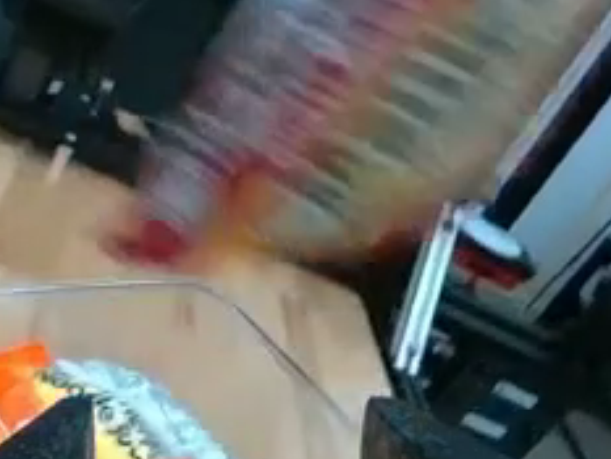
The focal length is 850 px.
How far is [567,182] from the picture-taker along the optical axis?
3330mm

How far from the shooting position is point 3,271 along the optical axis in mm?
515

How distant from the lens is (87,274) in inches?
22.38

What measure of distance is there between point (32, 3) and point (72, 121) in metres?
0.107

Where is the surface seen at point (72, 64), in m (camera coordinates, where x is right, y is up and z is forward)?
(-0.195, 0.138, 0.693)

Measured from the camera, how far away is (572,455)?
3272mm

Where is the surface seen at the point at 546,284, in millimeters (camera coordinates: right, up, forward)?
(910, -221, 3509)

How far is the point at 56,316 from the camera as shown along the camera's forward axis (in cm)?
50.6

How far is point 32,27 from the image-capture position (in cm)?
65.7

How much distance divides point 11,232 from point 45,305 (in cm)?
7.7

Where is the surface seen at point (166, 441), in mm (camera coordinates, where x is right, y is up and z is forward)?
(-57, -87, 339)

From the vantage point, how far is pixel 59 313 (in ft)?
1.675

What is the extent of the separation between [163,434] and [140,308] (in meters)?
0.236

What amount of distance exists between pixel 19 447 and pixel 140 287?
51.5 cm

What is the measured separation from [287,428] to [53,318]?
0.166m

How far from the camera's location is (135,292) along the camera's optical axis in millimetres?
585

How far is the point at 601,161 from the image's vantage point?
3.288 meters
